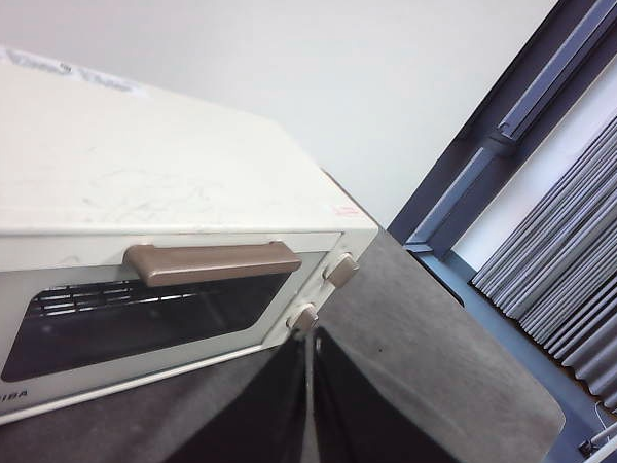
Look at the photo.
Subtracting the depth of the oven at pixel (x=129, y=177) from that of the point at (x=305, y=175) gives 18.3 centimeters.
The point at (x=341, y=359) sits 9.8 centimeters from the camera.
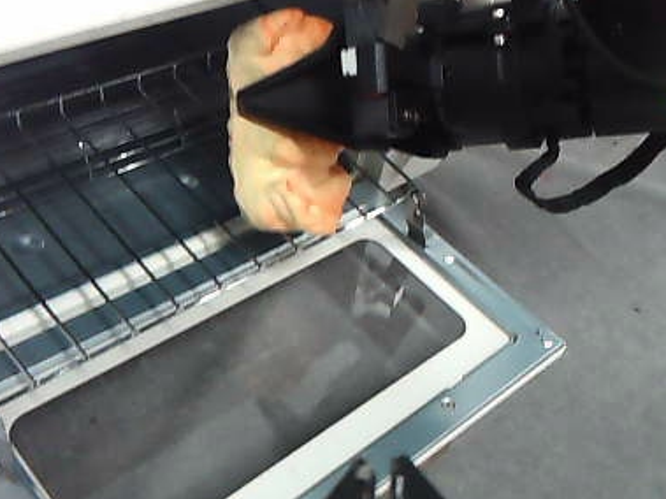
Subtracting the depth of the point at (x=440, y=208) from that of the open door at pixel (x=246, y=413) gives -14.1 centimeters.
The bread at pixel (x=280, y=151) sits 38.3 centimeters from the camera.
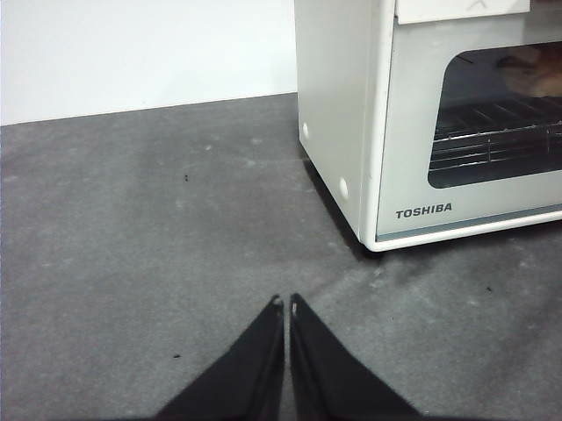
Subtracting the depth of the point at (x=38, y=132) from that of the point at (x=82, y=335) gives -34.5 centimeters.
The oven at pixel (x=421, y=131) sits 24.4 centimeters from the camera.
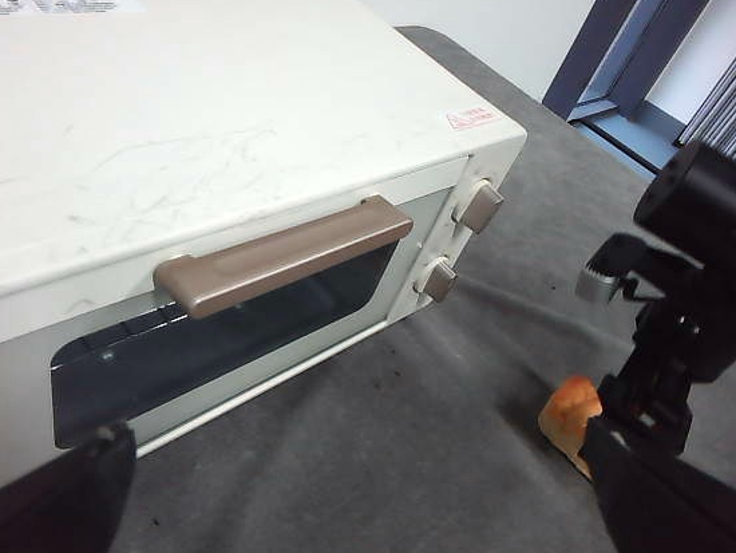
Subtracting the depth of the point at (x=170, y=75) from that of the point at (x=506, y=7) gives 98.8 centimeters.
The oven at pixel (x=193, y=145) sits 28.7 centimeters from the camera.
